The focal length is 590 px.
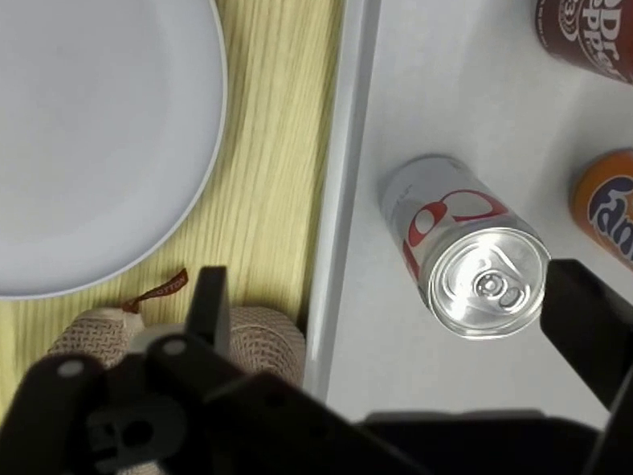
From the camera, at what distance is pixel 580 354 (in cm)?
14.6

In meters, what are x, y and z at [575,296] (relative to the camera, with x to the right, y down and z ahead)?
(0.062, 0.014, 0.147)

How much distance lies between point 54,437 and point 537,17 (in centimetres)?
30.8

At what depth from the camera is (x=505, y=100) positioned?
1.085 ft

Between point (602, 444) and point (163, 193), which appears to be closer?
point (602, 444)

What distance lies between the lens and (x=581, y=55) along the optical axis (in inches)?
10.87

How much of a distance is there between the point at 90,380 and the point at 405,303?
29.5 centimetres

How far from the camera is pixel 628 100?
1.101 feet

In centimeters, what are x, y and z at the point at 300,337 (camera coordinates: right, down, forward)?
(-1.1, 6.0, 35.9)

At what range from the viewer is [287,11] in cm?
30.5

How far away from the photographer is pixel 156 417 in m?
0.104

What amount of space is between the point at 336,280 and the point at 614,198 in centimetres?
15.6

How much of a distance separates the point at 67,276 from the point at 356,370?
0.196 metres

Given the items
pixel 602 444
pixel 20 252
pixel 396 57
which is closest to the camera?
pixel 602 444

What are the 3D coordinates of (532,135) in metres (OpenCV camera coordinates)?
(0.122, -0.058, 0.340)

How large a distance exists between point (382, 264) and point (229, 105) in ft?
0.442

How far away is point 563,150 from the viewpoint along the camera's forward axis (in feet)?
1.132

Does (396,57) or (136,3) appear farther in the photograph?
(396,57)

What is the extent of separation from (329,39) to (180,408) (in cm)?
25.1

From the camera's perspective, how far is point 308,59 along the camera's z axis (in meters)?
0.316

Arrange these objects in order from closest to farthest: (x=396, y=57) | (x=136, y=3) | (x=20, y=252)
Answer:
(x=136, y=3)
(x=396, y=57)
(x=20, y=252)

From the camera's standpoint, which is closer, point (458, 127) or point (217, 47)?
point (217, 47)

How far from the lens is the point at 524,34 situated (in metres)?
0.317
